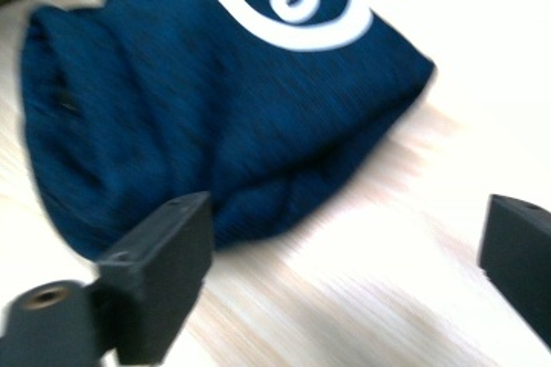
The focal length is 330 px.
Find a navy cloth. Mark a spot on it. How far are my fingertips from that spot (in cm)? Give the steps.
Where the fingertips would meet: pixel (339, 202), depth ≈ 11.2 cm
Navy cloth: pixel (176, 109), depth ≈ 13.2 cm
Ahead = object depth - fingertip depth = 13.2 - 11.2 = 2.0 cm
Right of the fingertips ≈ -6.3 cm
Down from the fingertips ≈ -3.6 cm
Distance = sqrt(ahead^2 + right^2 + down^2) = sqrt(2.0^2 + (-6.3)^2 + (-3.6)^2) = 7.5 cm
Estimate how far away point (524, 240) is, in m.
0.08
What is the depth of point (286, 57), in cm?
14.1
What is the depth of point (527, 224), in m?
0.08
